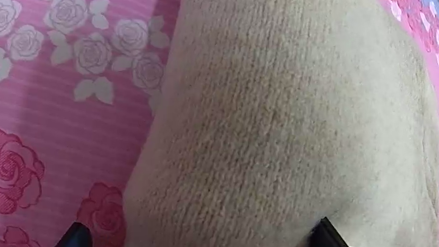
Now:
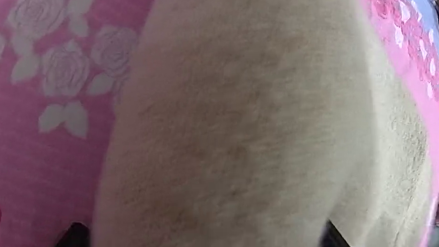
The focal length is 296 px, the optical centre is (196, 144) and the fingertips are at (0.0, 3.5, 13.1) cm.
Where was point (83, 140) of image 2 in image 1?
[110, 105]
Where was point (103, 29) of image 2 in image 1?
[120, 22]
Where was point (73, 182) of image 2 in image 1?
[103, 138]
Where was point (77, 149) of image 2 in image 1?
[105, 112]
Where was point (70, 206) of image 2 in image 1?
[100, 158]
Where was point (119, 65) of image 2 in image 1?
[135, 47]
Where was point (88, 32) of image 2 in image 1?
[108, 24]
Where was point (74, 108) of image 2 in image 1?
[101, 82]
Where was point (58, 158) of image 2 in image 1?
[91, 120]
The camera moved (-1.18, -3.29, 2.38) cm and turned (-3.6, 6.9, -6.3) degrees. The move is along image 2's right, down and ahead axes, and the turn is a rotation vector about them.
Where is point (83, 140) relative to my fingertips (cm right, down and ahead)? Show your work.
Match in image 1: (110, 105)
Lens distortion: small
With the camera's turn undone = (110, 105) rotated by (3.6, -6.9, 6.3) degrees = (75, 72)
Disparity in y = 72 − 140 = -68 px
Pixels from centre = 72 − 144 = -72 px
Depth = (focal length × move down − pixels from centre × move ahead) ÷ disparity = (296 × (-3.29) − (-72) × 2.38) ÷ (-68) = (-973.84 − (-171.36)) ÷ (-68) = -802.48 ÷ (-68) = 11.8 cm
Right of the camera ≈ -4.8 cm
Down from the camera ≈ -0.2 cm
From the fingertips = (right, down, depth) − fingertips = (-4.8, -0.2, 11.8) − (0.0, 3.5, 13.1) = (-4.8, -3.7, -1.3) cm
Between the fingers? no
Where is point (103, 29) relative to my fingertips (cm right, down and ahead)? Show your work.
Match in image 1: (120, 22)
Lens distortion: too large to triangulate
Estimated depth ≈ 11.8 cm
Right of the camera ≈ -4.1 cm
Down from the camera ≈ -5.0 cm
From the fingertips = (right, down, depth) − fingertips = (-4.1, -5.0, 11.8) − (0.0, 3.5, 13.1) = (-4.1, -8.5, -1.3) cm
Between the fingers? no
